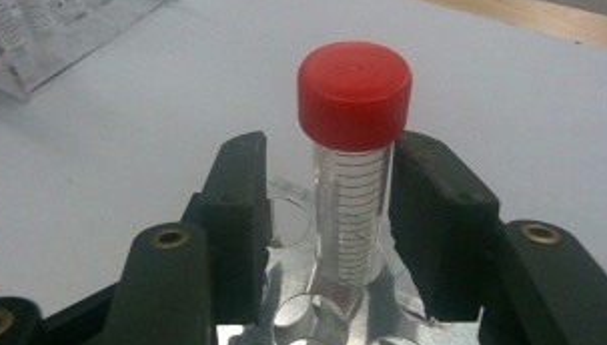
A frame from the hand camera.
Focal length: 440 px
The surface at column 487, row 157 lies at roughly 9.9 in from the camera.
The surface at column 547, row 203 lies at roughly 9.1 in from the camera.
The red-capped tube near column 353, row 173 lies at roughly 3.0 in from the camera.
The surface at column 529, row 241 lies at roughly 2.8 in from the camera.
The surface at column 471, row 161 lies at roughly 9.8 in from the camera.
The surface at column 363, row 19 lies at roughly 13.7 in from the camera.
